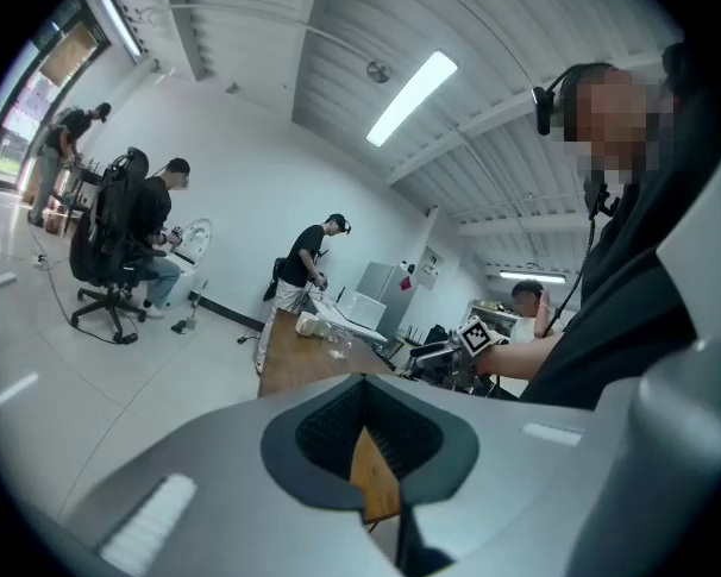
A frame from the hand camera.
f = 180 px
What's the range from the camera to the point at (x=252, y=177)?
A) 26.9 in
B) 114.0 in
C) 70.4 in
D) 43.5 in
C
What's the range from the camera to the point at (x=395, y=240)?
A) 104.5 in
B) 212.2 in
A
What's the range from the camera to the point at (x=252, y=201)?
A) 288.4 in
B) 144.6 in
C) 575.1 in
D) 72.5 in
D
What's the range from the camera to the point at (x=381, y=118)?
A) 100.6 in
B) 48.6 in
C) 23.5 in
B
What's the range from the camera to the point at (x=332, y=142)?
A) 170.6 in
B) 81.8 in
B
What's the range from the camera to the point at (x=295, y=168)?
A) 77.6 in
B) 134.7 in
A
